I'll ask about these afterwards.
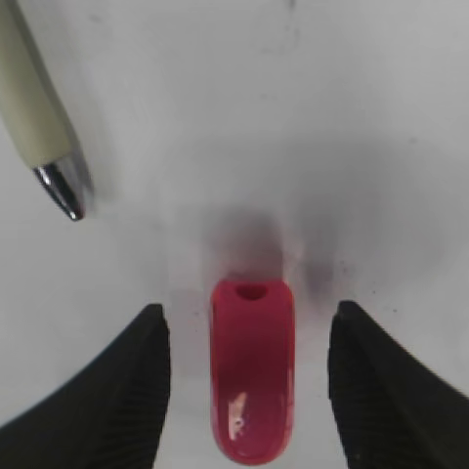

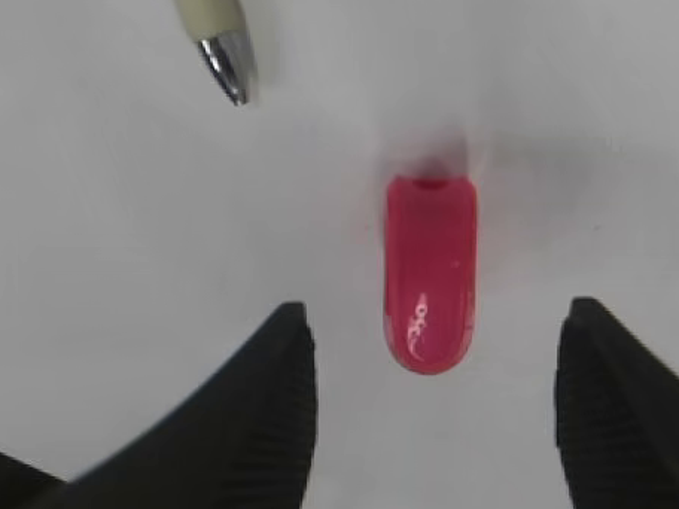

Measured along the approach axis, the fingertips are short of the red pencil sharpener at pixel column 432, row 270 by 2.8 cm.
